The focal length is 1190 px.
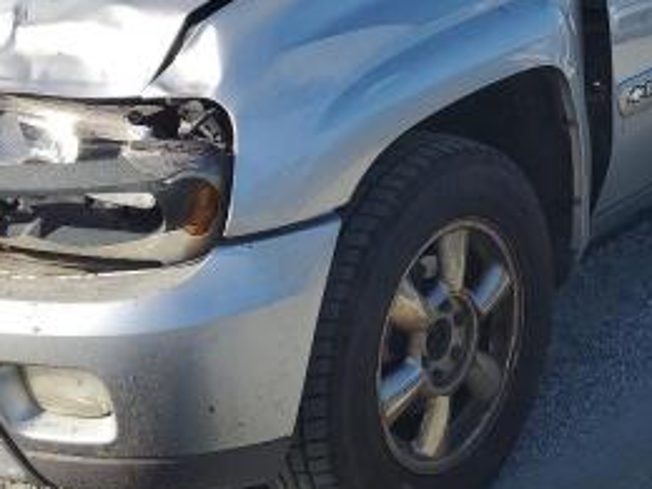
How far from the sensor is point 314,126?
2.04 meters

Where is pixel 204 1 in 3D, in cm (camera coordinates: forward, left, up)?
(204, 21, 42)

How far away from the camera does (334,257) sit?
7.05 feet

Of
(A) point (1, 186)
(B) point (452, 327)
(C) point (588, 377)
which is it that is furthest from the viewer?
(C) point (588, 377)

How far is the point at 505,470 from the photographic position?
2.86 meters

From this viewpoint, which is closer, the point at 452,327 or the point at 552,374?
the point at 452,327

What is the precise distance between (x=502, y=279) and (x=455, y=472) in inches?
16.6

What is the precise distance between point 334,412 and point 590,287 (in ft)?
6.00

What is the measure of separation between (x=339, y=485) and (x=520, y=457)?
757 millimetres

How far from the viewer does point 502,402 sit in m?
2.70

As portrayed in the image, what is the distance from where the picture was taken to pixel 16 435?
2102 mm

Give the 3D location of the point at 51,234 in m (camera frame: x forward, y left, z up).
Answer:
(2.03, 0.46, 0.02)

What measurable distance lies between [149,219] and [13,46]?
395 mm

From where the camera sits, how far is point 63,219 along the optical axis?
203 cm

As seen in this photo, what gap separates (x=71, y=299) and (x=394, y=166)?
2.21ft

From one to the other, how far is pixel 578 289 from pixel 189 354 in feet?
6.93

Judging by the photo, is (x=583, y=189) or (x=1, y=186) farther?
(x=583, y=189)

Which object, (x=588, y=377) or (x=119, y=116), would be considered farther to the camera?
(x=588, y=377)

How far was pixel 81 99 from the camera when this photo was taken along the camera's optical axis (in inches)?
78.7

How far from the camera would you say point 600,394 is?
3175 mm

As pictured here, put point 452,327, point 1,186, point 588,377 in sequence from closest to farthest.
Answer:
1. point 1,186
2. point 452,327
3. point 588,377

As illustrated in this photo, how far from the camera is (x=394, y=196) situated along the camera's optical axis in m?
2.22

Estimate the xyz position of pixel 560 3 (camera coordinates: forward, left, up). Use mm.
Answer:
(2633, -528, 541)
